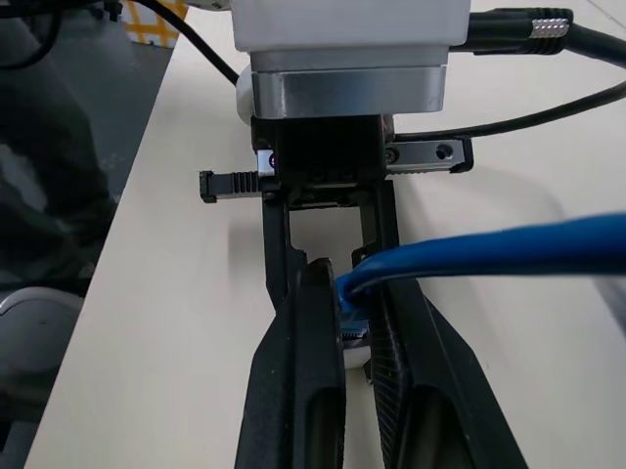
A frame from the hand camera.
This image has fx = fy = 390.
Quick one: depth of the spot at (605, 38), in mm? 102
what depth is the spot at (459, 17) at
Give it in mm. 72
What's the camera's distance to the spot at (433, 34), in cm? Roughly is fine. 7
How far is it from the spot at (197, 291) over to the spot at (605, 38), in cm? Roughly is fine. 16
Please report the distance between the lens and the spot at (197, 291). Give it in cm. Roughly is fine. 17
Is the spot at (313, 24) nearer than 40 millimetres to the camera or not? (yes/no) No
